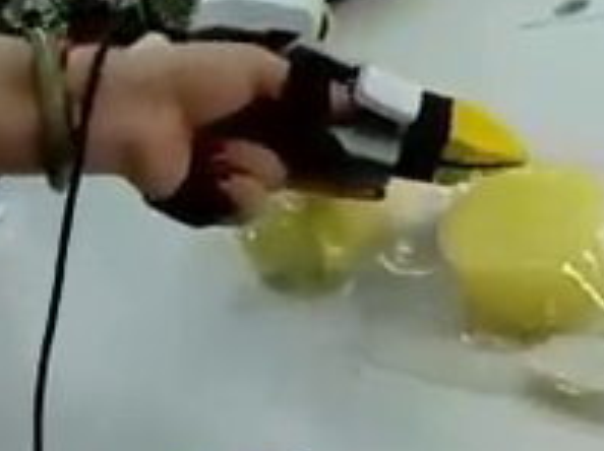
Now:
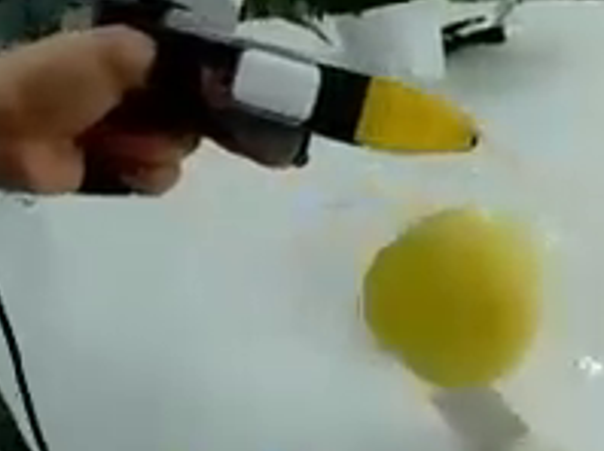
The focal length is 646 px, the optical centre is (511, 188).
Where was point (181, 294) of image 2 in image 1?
[92, 287]
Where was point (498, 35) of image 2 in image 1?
out of view
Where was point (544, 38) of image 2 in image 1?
out of view
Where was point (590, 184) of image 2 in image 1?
[468, 81]
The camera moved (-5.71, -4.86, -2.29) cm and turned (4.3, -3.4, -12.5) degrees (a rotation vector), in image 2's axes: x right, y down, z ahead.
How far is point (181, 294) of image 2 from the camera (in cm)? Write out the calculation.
Same point in image 1: (92, 287)
Lens distortion: too large to triangulate
Estimated depth ≈ 50.1 cm
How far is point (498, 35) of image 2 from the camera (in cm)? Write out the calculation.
Same point in image 1: out of view, so can't triangulate
Estimated depth ≈ 105.0 cm
